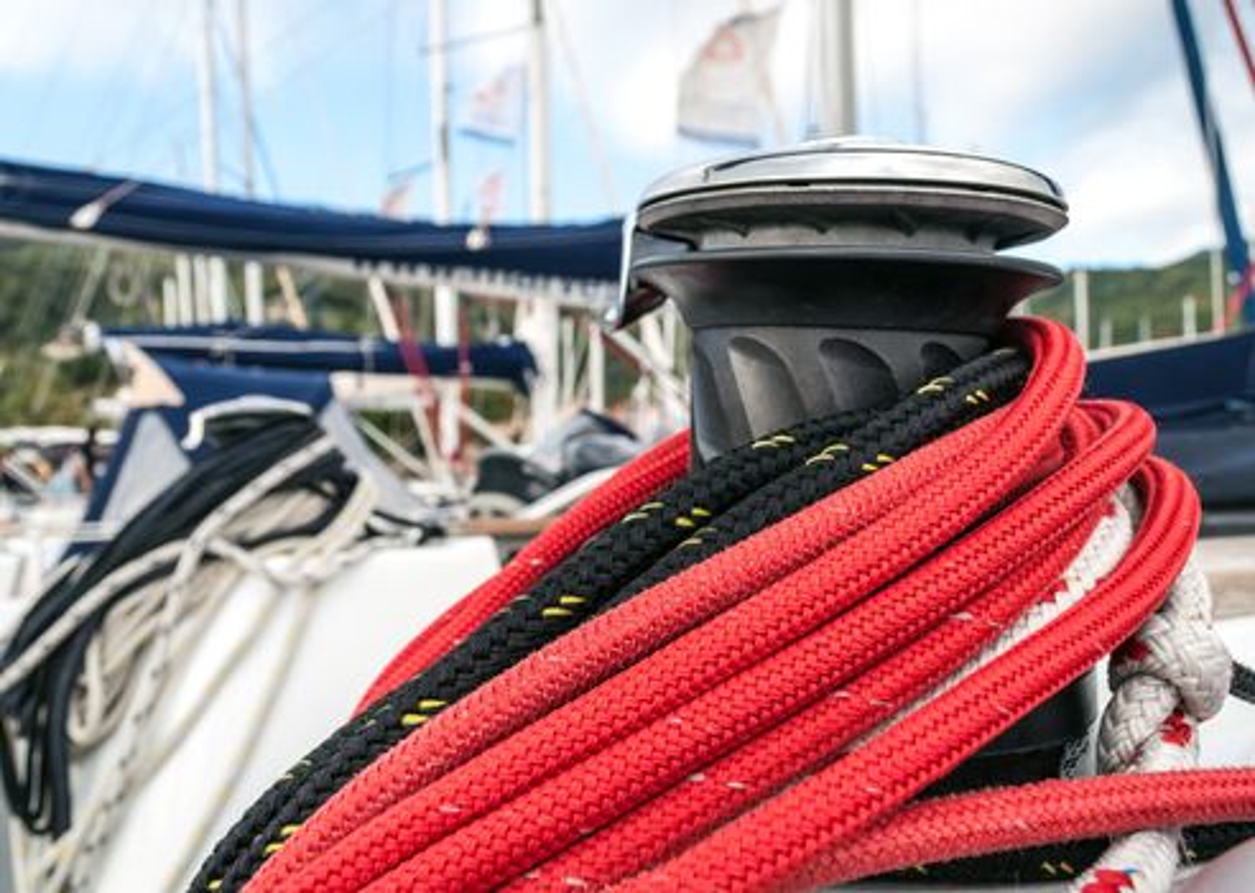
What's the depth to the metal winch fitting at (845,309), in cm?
The metal winch fitting at (845,309) sits about 48.9 cm away.

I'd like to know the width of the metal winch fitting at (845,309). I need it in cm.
Somewhere near 11.8 cm.

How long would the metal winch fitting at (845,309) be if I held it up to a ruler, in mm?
188 mm end to end.

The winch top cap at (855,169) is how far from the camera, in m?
Its depth is about 0.472 m.

